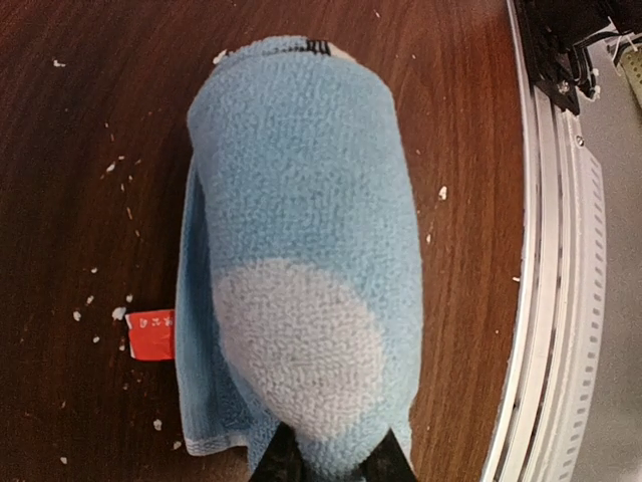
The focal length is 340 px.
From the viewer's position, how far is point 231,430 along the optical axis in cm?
9.7

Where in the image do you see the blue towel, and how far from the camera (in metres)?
[301,251], 0.065 metres

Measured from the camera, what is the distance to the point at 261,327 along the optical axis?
0.067m

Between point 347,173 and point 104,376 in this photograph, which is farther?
point 104,376

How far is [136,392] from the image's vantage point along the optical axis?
9.4 cm

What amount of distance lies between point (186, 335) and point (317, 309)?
5.4cm

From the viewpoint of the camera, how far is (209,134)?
7.0 cm

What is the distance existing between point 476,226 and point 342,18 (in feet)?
0.415

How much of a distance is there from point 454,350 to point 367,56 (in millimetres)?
147

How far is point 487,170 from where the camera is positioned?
0.553ft

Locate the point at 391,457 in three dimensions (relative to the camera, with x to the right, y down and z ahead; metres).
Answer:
(0.014, 0.046, 0.066)

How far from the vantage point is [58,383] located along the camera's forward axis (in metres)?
0.083

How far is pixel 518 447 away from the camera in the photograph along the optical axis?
161 mm

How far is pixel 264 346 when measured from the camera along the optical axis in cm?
6.7

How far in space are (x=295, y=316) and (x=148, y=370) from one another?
67 millimetres

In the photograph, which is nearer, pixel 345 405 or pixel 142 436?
pixel 345 405

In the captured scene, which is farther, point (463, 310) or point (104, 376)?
point (463, 310)

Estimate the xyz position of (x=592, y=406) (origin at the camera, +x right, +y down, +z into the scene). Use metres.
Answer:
(0.219, 0.129, 0.202)
